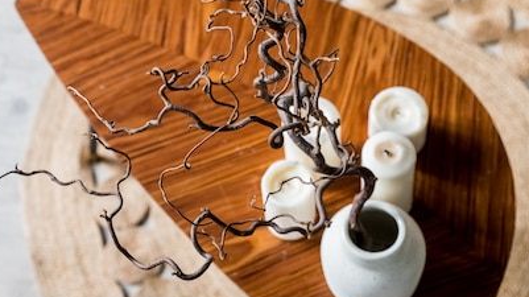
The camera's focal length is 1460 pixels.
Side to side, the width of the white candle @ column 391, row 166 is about 0.06 meters.
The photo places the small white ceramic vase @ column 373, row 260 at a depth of 1.78 meters.
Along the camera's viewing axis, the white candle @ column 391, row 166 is 1.89 meters out.
